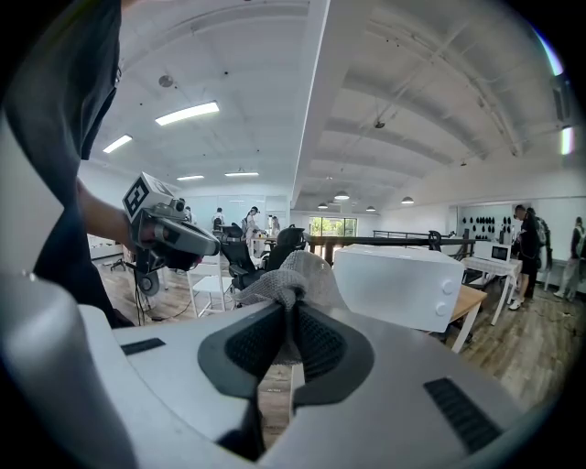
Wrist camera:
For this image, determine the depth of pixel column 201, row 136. 329.9 cm
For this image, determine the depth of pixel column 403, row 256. 40.2 cm
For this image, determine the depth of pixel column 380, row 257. 42.8 cm
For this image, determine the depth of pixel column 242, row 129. 327.2 cm
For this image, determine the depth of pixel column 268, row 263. 115.0 cm
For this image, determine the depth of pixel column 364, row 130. 300.7 cm
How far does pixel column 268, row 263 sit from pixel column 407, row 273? 97.9 cm
